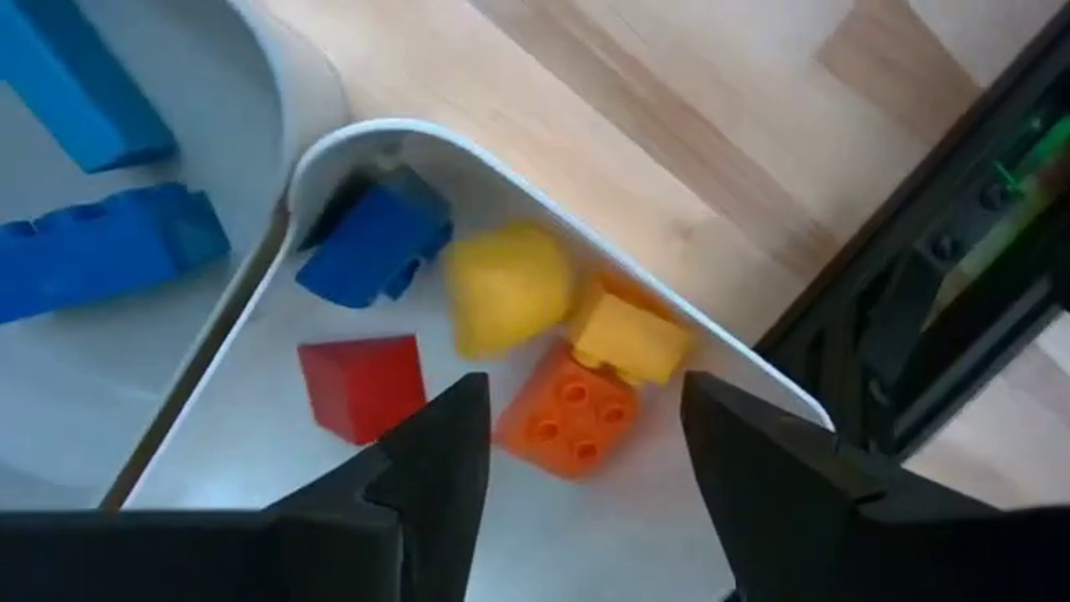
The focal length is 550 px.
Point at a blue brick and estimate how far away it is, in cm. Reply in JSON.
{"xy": [69, 77], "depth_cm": 13.0}
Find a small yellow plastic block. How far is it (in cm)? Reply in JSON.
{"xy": [510, 276], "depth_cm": 15.1}
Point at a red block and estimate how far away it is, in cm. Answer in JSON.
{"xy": [361, 373], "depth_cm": 18.0}
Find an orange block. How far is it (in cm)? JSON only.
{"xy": [565, 420], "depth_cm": 18.6}
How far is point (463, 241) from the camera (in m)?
0.172
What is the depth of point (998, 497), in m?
0.259
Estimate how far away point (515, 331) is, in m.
0.156
